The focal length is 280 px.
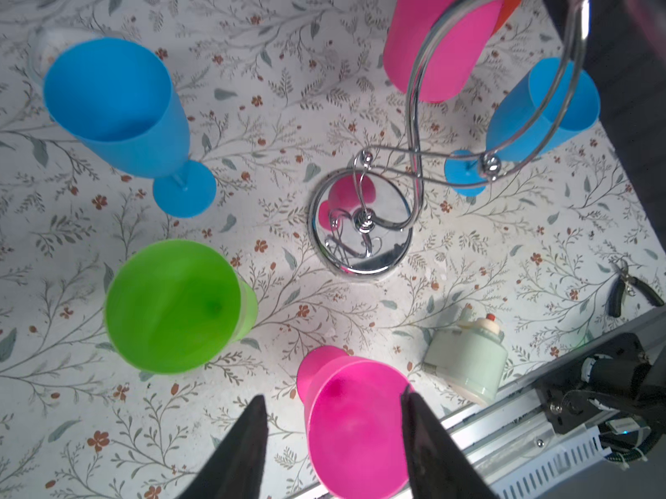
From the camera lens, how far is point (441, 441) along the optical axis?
7.0 cm

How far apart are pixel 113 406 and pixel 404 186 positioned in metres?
0.44

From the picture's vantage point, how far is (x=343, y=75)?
44.2cm

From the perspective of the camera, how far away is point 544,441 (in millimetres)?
379

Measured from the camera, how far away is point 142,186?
0.36 m

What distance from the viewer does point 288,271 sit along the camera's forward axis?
1.205 ft

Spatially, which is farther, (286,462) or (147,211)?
(147,211)

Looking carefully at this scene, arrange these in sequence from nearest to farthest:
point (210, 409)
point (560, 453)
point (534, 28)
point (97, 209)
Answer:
point (210, 409) → point (97, 209) → point (560, 453) → point (534, 28)

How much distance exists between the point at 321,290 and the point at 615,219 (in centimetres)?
52.2

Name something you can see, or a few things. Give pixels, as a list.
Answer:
- standing pink glass [352, 428]

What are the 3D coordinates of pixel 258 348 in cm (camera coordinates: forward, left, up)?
(34.3, 9.0, -11.3)

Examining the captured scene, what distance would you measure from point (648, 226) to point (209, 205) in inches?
28.50

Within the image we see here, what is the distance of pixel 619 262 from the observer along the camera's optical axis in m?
0.46

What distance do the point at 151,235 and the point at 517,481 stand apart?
1.815ft

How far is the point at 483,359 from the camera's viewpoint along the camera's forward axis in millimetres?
298

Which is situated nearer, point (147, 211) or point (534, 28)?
point (147, 211)

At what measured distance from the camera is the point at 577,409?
386 millimetres

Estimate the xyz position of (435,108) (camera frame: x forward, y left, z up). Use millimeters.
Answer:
(460, -169, 218)
